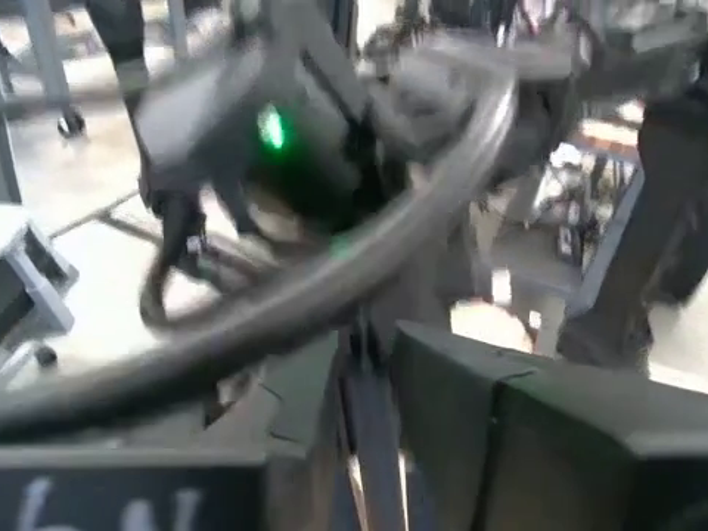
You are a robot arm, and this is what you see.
### Using depth, how far is point column 651, row 241 from point column 639, row 241? Answer in m. Digits only.
0.009

### How distant is point column 282, row 140 from point column 679, row 133? Answer in m. Digits only.
0.331

### Depth estimate for point column 651, row 241, please. Answer in m. Digits only.
0.419

### point column 679, row 133 or point column 639, row 241 nearer to camera
point column 679, row 133

### What's the range from the camera to point column 111, row 493? Answer in m. Digits only.
0.034

